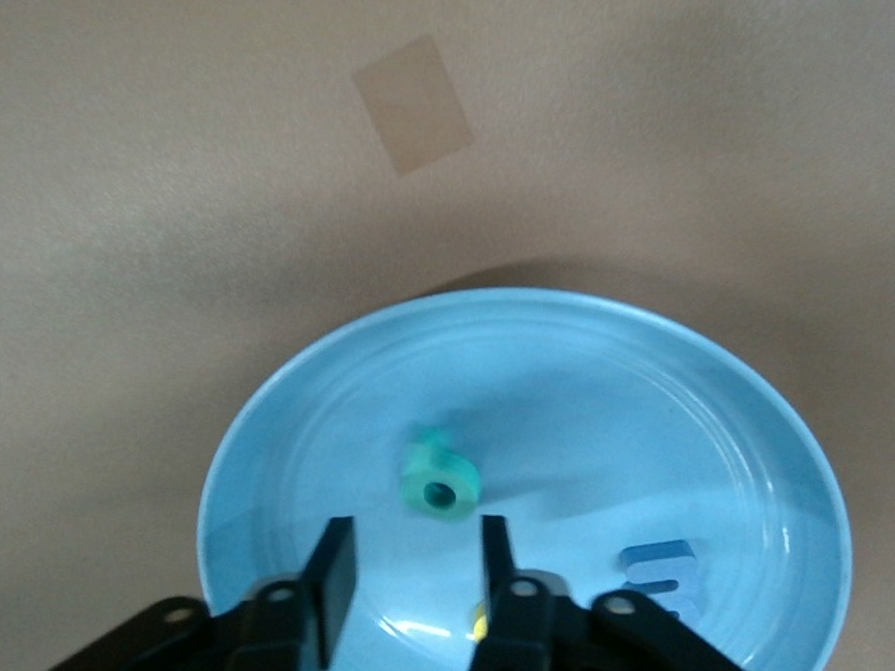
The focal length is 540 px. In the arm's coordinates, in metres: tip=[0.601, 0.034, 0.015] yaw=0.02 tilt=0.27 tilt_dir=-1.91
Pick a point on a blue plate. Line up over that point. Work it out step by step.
Blue plate: pixel (613, 432)
Going straight down, the gripper lands at: (424, 517)
Gap right in the picture ≈ 0.060 m
Gap up in the picture ≈ 0.029 m
Picture right, in the arm's axes = (cos(yaw), sin(yaw)) = (cos(0.02), sin(0.02)) = (1.000, 0.020)
Picture up, in the arm's axes = (-sin(yaw), cos(yaw)) = (-0.020, 1.000)
Move = gap right * picture right + gap up * picture up = 0.060 * (1.000, 0.020) + 0.029 * (-0.020, 1.000) = (0.059, 0.030) m
Target = tip + move = (0.601, 0.034) + (0.059, 0.030) = (0.660, 0.064) m
Length of the move = sqrt(0.059^2 + 0.030^2) = 0.066 m
Lined up before moving (within 0.02 m)? 0.066 >= 0.02, so no
